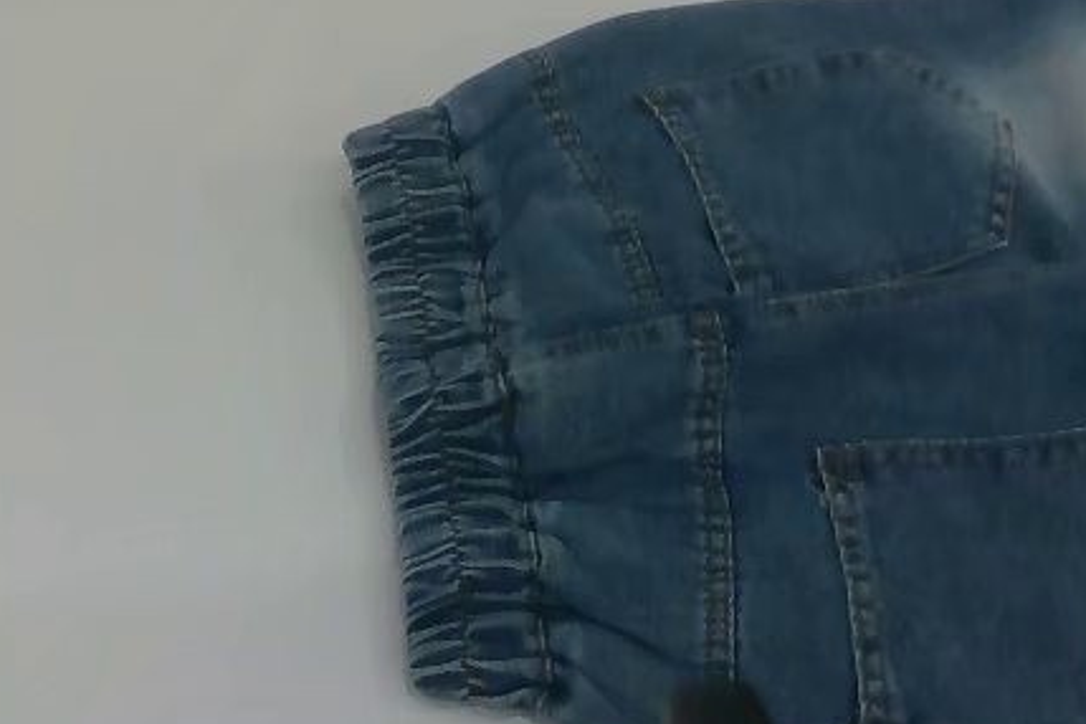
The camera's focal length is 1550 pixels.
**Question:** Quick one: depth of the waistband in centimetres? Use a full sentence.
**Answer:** The depth of the waistband is 51.8 cm.

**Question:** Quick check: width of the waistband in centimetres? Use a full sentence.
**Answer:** The waistband is roughly 4.3 cm across.

